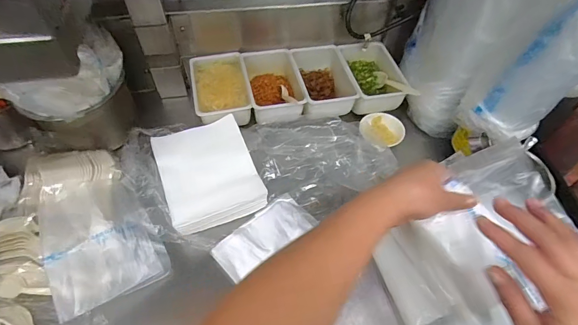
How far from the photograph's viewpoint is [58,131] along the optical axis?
51.7 cm

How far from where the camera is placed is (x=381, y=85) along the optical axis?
634 mm

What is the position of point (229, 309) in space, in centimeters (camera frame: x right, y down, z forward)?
(-4.1, 10.2, 24.8)

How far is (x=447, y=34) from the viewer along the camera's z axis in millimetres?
510

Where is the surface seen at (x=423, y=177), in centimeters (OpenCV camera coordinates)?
(13.6, 1.5, 36.4)

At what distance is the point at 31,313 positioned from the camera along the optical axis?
0.434 meters

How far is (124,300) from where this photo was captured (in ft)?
1.418

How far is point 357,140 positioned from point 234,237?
0.808 feet

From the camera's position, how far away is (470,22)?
0.467m

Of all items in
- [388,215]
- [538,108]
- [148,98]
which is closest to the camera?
[388,215]

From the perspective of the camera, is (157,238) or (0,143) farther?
(0,143)

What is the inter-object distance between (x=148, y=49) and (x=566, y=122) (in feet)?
2.040

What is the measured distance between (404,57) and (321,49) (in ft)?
0.478

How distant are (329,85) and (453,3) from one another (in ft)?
0.779

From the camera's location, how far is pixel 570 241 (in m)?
0.295

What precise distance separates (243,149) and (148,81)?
0.794 feet

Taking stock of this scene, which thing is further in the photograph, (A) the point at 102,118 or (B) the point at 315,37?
(B) the point at 315,37

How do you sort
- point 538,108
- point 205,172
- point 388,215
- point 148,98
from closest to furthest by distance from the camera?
1. point 388,215
2. point 538,108
3. point 205,172
4. point 148,98

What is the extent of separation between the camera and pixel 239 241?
1.595 ft

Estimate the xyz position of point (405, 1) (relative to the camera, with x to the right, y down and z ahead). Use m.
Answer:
(0.189, -0.262, 0.584)

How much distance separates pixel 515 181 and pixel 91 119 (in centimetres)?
55.9

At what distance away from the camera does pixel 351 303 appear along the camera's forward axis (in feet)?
1.465

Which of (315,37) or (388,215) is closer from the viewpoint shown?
(388,215)
